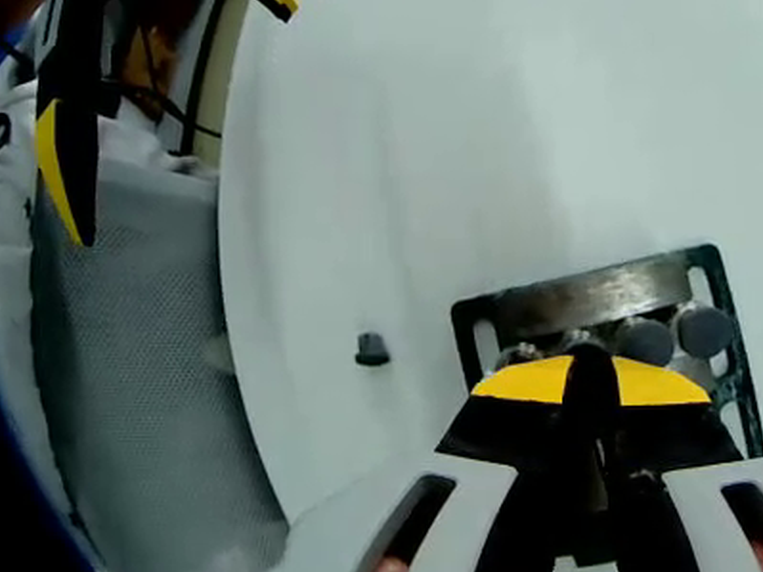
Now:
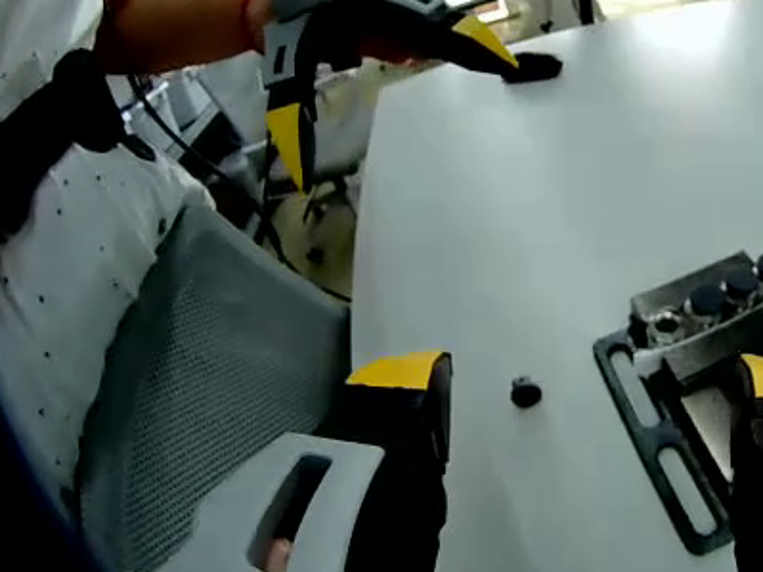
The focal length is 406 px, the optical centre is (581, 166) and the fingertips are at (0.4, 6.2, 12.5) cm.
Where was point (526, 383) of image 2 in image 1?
[374, 344]
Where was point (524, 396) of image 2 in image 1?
[370, 360]
